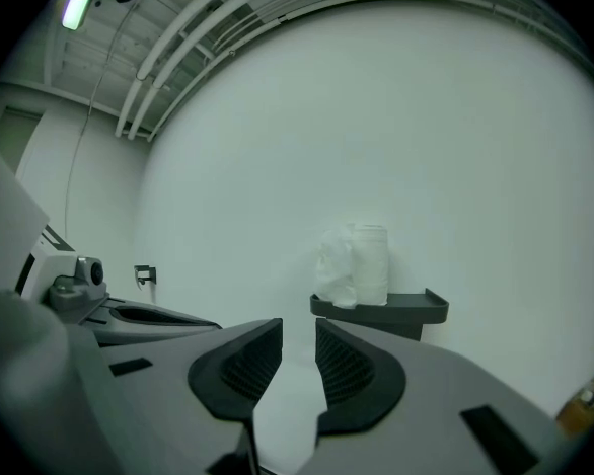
what is distance of point x=293, y=349 to the camera 28.1 centimeters from the camera.
closer one? point x=184, y=202 / point x=366, y=114 Point x=366, y=114, it seems.
Looking at this photo, is point x=307, y=278 farther from the camera than point x=329, y=295? Reply YES or NO. YES
Need depth of point x=384, y=214 from the camera. 23.1 centimeters or so.
what depth is point x=349, y=162 at The depth is 26.5 centimeters.
Compute the norm of the vector from point x=329, y=295 to point x=184, y=202. About 67.5 centimeters.
Estimate the distance that separates point x=349, y=162 and point x=293, y=349. roughly 39.7 centimeters
